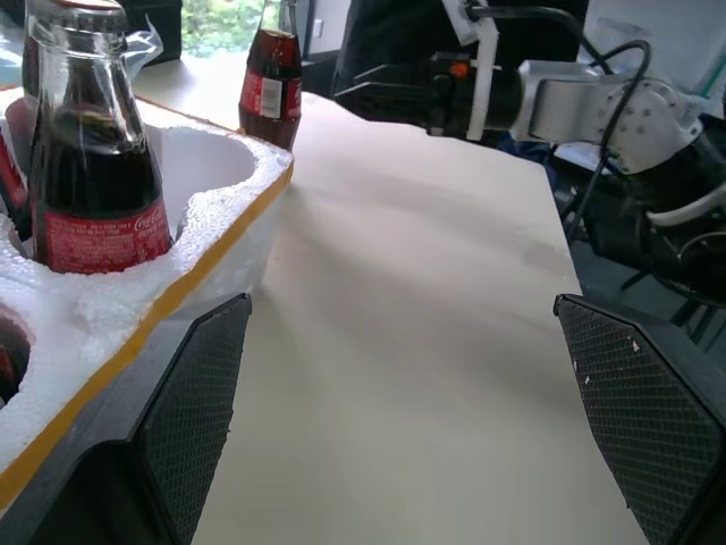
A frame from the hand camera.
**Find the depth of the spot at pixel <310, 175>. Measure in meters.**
0.475 m.

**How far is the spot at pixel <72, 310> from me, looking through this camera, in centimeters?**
14.9 cm.

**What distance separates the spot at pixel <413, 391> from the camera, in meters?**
0.279 m.

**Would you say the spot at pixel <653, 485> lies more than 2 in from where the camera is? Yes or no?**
Yes.

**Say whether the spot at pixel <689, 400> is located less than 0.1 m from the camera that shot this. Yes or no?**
Yes.

